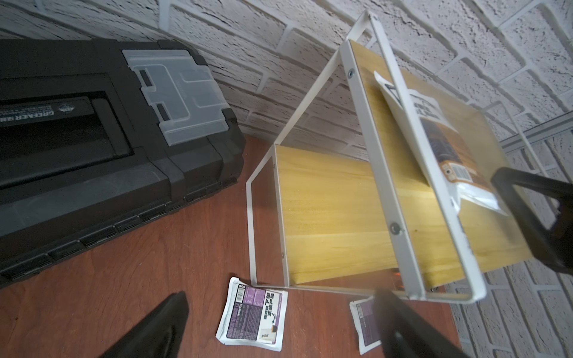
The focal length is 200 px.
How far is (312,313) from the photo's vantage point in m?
0.428

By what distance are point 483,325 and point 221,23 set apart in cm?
97.0

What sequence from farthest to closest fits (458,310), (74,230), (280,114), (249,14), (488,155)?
1. (458,310)
2. (280,114)
3. (249,14)
4. (488,155)
5. (74,230)

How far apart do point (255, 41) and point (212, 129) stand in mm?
172

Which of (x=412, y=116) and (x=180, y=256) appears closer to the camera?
(x=412, y=116)

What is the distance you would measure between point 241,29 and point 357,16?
0.179m

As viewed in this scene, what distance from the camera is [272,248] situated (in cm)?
43.6

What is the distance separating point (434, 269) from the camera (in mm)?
126

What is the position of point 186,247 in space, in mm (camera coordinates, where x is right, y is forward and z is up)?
(-173, 365, -107)

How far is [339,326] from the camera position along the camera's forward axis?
44.4 centimetres

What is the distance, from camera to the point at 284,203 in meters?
0.294

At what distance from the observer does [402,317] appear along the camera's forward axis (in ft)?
0.242

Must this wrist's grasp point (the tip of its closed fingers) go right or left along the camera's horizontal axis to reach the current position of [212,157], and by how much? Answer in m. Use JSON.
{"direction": "left", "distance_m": 0.092}

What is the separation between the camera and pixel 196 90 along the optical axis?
0.896 feet

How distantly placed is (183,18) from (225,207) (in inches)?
11.94

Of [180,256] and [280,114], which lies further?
[280,114]

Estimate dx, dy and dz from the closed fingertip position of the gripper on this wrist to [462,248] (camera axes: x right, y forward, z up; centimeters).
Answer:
(9.2, 0.7, 2.0)

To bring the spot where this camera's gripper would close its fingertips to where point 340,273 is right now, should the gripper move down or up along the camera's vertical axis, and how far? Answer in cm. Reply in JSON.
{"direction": "down", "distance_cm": 7.3}

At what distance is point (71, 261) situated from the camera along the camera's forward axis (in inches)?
11.54

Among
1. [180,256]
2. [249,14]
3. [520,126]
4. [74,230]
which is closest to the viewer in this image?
[74,230]

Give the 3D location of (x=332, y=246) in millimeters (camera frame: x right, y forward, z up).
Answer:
(77, 306, -89)

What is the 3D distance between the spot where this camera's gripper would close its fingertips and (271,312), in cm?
33.3

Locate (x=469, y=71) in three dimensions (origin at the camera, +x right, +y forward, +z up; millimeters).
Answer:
(367, 392, 206)

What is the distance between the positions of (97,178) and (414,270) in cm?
27.5

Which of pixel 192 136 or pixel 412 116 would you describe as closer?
pixel 412 116

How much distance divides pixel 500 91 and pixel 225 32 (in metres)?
0.579

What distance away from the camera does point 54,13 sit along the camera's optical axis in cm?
28.7
